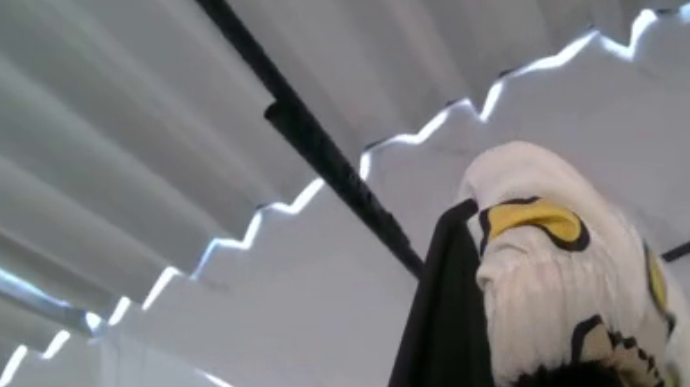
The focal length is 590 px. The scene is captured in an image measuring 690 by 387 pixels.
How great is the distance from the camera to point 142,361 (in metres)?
1.644

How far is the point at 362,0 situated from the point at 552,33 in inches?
20.25

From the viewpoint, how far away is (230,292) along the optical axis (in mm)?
1631

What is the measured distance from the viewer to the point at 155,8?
128.8 centimetres

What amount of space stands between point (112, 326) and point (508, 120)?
1.289 metres

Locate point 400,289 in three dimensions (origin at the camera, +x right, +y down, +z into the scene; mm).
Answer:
(131, 222, 1332)

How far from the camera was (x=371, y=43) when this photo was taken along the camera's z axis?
142.2 cm

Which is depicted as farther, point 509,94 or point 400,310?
point 509,94

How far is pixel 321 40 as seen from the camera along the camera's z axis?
1.408 meters

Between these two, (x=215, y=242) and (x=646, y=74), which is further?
(x=215, y=242)

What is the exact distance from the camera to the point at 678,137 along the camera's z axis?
1.183m

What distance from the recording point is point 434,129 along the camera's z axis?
1.592 metres

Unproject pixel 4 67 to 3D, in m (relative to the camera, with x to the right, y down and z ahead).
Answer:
(-0.685, -0.255, 1.317)

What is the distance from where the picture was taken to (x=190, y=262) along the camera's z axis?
176.7 centimetres

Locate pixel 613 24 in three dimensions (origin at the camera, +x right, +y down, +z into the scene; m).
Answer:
(0.672, -0.426, 1.401)

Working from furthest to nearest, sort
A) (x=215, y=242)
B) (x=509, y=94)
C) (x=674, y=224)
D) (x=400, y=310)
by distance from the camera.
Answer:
1. (x=215, y=242)
2. (x=509, y=94)
3. (x=400, y=310)
4. (x=674, y=224)

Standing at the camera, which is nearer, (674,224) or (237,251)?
(674,224)

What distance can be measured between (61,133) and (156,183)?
242 mm

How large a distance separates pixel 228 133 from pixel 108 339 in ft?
2.432

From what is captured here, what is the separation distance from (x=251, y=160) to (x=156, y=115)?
0.845 feet

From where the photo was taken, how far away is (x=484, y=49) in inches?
58.58

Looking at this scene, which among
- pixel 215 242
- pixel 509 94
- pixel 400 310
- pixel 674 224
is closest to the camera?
pixel 674 224

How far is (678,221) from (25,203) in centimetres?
149.0
